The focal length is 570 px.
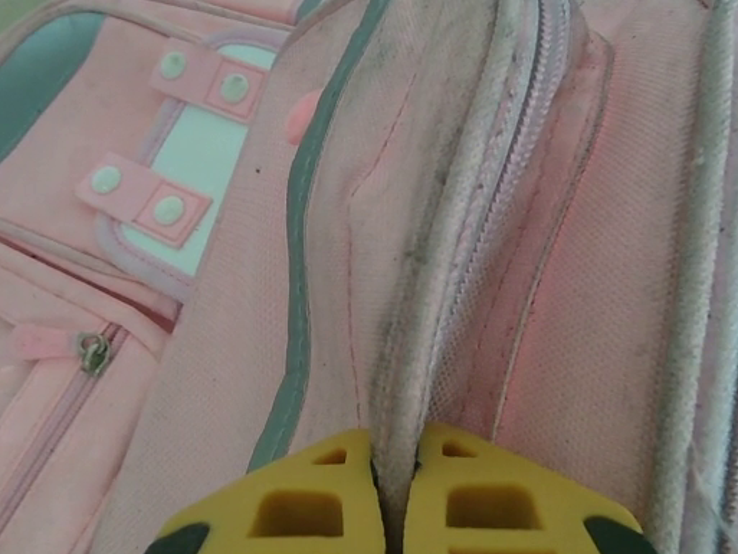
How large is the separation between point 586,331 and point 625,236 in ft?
0.057

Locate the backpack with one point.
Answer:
(219, 338)

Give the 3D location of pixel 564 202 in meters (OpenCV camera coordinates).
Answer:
(0.035, -0.014, 0.100)

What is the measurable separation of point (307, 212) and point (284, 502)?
3.46 inches

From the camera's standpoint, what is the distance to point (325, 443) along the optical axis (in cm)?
8.5

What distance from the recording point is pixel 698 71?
9.3cm

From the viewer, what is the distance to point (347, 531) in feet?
0.207

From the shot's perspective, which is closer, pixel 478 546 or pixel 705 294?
pixel 478 546

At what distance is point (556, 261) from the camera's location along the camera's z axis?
99mm

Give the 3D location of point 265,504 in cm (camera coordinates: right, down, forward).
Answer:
(-1.3, 2.7, 7.0)

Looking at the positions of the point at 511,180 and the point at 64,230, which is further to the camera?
the point at 64,230

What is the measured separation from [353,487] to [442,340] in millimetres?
24

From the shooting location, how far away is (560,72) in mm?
93

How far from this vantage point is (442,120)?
3.70 inches

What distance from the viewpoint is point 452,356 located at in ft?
0.298

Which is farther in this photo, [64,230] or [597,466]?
[64,230]

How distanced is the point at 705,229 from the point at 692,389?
25mm

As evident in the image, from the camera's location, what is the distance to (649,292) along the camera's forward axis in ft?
0.289
